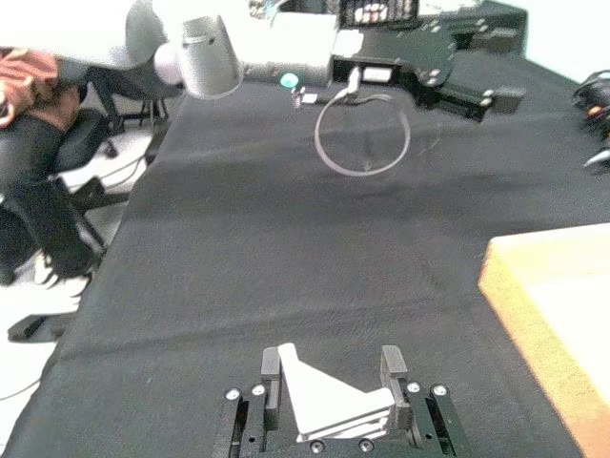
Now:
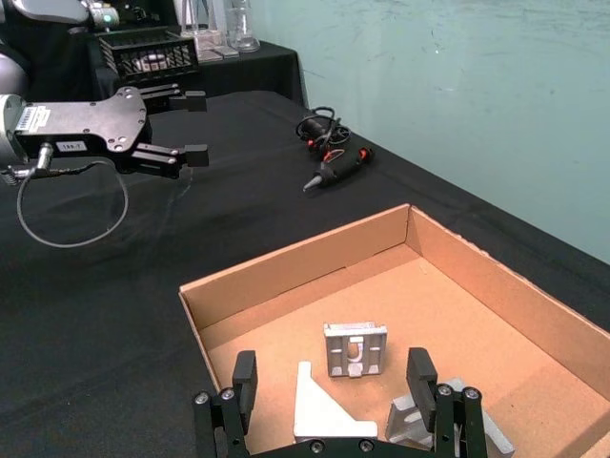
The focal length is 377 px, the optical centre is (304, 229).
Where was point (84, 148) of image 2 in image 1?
[387, 78]
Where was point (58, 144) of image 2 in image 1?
[366, 71]
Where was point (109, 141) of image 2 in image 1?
[420, 73]
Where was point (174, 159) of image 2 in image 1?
[489, 101]
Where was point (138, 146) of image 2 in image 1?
[446, 83]
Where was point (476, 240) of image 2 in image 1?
out of view
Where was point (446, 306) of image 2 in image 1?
out of view
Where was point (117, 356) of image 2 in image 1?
[403, 291]
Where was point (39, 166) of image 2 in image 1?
[350, 90]
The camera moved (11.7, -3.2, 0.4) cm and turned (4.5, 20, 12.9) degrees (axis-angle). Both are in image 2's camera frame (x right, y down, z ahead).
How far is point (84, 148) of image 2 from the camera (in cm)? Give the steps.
Same point in image 1: (387, 78)
Lens distortion: small
Corrected for the turn = (387, 78) rotated by (-4.5, -20, -12.9) degrees = (223, 112)
Disparity in x = 223 − 84 = 139 px
Pixels from centre = 223 − 304 = -81 px
Depth = (focal length × move right − pixels from centre × move ahead) ÷ disparity = (377 × 11.7 − (-81) × 0.4) ÷ 139 = (4410.9 − (-32.4)) ÷ 139 = 4443.3 ÷ 139 = 32.0 cm
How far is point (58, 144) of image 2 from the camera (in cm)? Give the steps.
Same point in image 1: (366, 71)
Lens distortion: small
Corrected for the turn = (366, 71) rotated by (-4.5, -20, -12.9) degrees = (201, 107)
Disparity in x = 201 − 58 = 143 px
Pixels from centre = 201 − 304 = -103 px
Depth = (focal length × move right − pixels from centre × move ahead) ÷ disparity = (377 × 11.7 − (-103) × 0.4) ÷ 143 = (4410.9 − (-41.2)) ÷ 143 = 4452.1 ÷ 143 = 31.1 cm
